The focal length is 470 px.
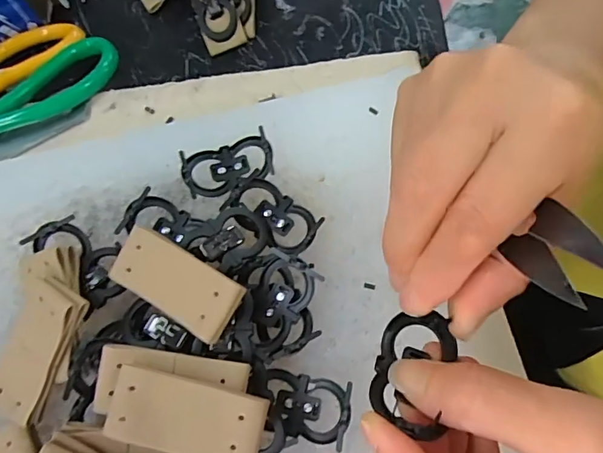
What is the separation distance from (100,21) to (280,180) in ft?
0.697

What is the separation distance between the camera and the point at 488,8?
123.9cm

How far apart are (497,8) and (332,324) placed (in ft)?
4.207

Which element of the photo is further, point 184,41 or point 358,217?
point 184,41

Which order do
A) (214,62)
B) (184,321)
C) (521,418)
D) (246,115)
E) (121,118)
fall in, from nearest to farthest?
1. (521,418)
2. (184,321)
3. (246,115)
4. (121,118)
5. (214,62)

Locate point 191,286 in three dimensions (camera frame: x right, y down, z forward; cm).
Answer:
(-4.9, 2.7, 21.0)

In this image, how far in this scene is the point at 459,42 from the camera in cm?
120.8

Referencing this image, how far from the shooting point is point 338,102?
0.862 ft

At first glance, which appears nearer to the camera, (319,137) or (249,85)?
(319,137)

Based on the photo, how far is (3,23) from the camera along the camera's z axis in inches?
12.96

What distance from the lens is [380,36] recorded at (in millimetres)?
325

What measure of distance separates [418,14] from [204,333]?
266 millimetres

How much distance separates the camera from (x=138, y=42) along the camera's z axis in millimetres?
341

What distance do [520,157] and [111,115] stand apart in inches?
9.70

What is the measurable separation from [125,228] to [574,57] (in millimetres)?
211

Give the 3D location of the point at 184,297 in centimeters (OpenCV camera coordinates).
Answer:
(-5.2, 3.1, 20.9)

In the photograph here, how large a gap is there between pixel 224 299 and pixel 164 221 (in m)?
0.067

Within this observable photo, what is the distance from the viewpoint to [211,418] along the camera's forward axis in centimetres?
18.4

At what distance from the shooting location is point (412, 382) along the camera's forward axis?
0.152 metres

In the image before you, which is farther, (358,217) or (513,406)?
(358,217)

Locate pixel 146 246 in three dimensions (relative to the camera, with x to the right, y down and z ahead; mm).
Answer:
(-72, 9, 219)

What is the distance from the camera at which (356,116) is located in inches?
10.26

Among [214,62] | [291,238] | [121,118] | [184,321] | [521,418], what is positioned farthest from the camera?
[214,62]
